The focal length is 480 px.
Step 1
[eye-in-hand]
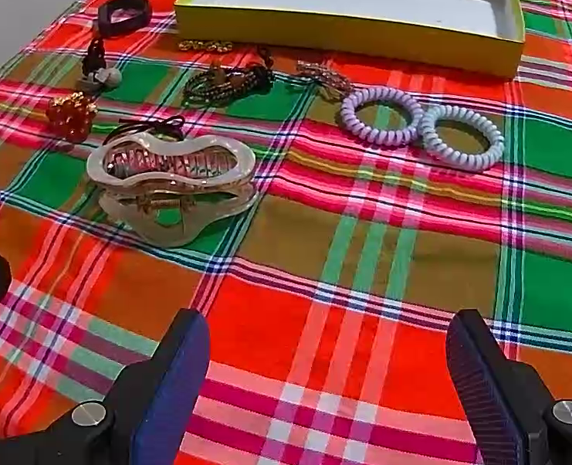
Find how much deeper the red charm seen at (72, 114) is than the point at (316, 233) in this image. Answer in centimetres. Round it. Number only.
6
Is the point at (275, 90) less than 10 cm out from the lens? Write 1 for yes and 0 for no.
0
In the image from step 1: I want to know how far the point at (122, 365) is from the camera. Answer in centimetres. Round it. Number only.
20
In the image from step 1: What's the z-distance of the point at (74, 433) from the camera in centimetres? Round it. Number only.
7
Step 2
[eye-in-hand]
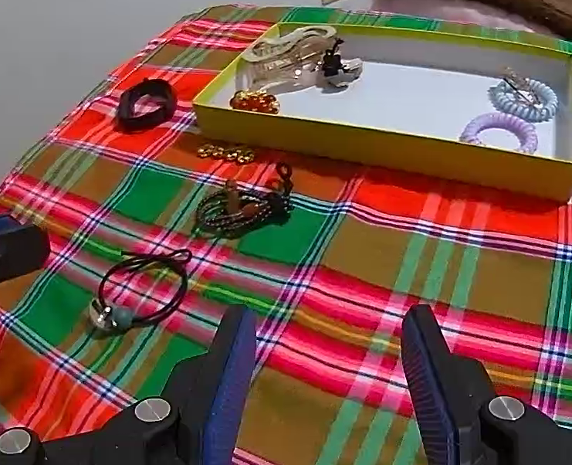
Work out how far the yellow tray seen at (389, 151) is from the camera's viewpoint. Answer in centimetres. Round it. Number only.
29
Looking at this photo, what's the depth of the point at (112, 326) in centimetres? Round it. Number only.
25
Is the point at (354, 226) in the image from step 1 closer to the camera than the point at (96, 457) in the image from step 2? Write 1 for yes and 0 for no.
0
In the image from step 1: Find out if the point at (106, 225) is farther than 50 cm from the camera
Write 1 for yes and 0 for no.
0
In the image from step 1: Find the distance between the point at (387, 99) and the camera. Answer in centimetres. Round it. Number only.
30
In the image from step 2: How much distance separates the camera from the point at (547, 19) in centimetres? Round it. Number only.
44
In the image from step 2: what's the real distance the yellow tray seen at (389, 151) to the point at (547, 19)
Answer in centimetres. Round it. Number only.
33
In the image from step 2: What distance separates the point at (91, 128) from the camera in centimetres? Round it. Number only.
41
